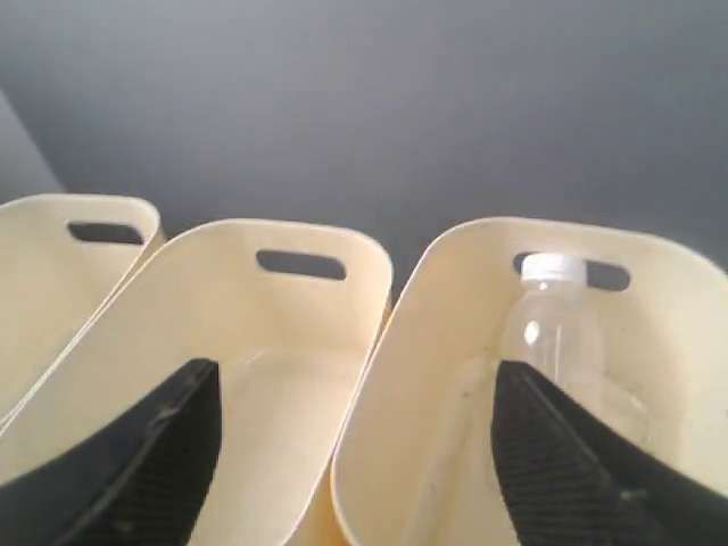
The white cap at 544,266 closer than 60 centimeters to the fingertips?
yes
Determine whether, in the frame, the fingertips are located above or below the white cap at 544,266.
below
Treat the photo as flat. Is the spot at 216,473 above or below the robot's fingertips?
below
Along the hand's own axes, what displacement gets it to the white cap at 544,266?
12.4 centimeters right, 7.0 centimeters down, 24.4 centimeters forward
